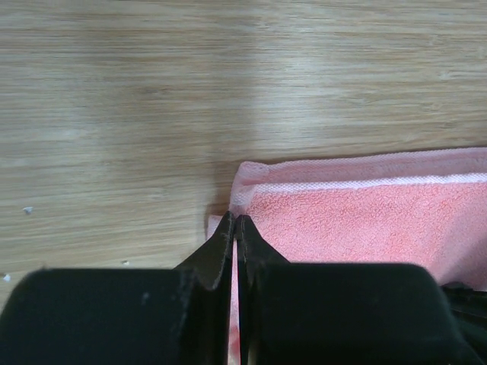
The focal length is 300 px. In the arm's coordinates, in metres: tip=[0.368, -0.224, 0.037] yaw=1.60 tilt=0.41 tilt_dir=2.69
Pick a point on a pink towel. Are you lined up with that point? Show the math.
Pink towel: at (409, 207)
Going straight down, the gripper lands at: (232, 204)
Gap right in the image ≈ 0.110 m
Gap up in the image ≈ -0.012 m
Image right, in the arm's axes = (cos(yaw), sin(yaw)) = (cos(1.60), sin(1.60)) = (-0.029, 1.000)
Image up, in the arm's axes = (-sin(yaw), cos(yaw)) = (-1.000, -0.029)
Move = gap right · image right + gap up · image up = 0.110 · (-0.029, 1.000) + (-0.012) · (-1.000, -0.029) = (0.009, 0.110) m
Target = tip + move = (0.368, -0.224) + (0.009, 0.110) = (0.377, -0.114) m
Length of the move = √(0.009² + 0.110²) = 0.110 m
Lined up (within 0.02 m)? 0.110 ≥ 0.02, so no
